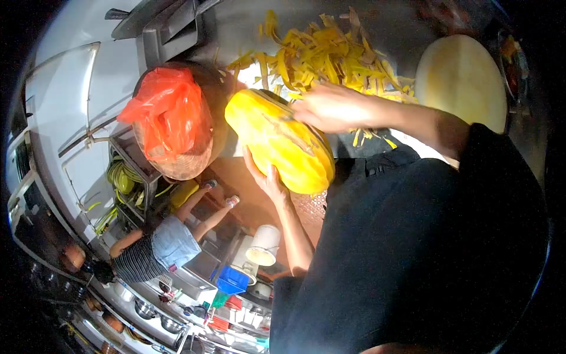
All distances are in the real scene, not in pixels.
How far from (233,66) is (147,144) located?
0.351 m

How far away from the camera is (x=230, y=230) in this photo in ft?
6.564

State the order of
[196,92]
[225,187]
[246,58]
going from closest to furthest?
[196,92], [246,58], [225,187]

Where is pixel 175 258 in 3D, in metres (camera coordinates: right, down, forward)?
(-0.780, 0.595, 1.052)

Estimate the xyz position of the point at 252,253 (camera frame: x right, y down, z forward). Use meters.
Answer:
(-0.340, 0.889, 1.931)

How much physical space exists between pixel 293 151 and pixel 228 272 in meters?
1.769

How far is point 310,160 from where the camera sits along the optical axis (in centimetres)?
38.2

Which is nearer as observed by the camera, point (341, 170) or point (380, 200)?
point (380, 200)

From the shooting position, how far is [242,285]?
1.626m

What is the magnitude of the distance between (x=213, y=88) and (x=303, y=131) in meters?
0.297

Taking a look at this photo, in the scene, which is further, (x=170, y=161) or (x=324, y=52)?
(x=170, y=161)

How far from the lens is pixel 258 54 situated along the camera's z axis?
0.402 meters

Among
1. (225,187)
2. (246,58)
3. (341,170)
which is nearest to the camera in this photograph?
(246,58)

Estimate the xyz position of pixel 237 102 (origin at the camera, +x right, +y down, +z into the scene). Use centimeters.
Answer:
(-10.4, -17.1, 39.0)

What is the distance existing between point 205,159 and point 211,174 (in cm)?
149.4

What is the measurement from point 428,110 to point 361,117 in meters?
0.121

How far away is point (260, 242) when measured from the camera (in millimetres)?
1782

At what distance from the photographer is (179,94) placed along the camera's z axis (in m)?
0.319

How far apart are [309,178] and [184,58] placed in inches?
20.26

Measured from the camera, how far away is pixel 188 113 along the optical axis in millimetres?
354

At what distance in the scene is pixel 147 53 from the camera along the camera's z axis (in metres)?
0.414

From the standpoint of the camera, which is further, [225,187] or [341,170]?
[225,187]

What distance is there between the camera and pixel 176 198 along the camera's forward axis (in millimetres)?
1736
